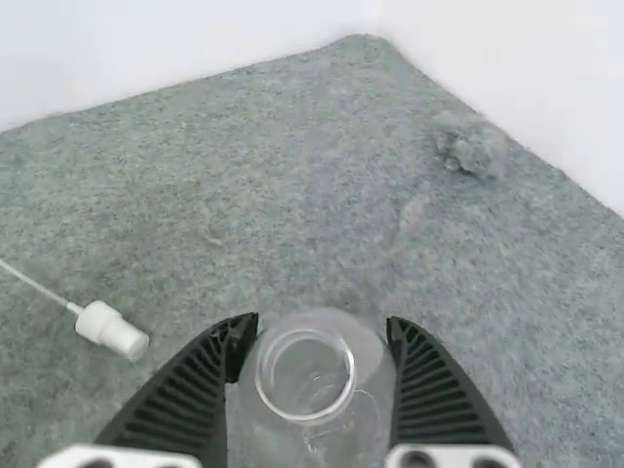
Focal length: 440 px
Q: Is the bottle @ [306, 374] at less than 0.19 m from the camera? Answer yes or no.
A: yes
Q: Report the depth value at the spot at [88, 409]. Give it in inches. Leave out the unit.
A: 10.1
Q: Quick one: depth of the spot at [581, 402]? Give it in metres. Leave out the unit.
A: 0.289
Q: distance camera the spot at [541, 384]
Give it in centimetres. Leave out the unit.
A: 29.4
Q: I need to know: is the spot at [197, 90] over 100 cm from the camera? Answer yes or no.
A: no
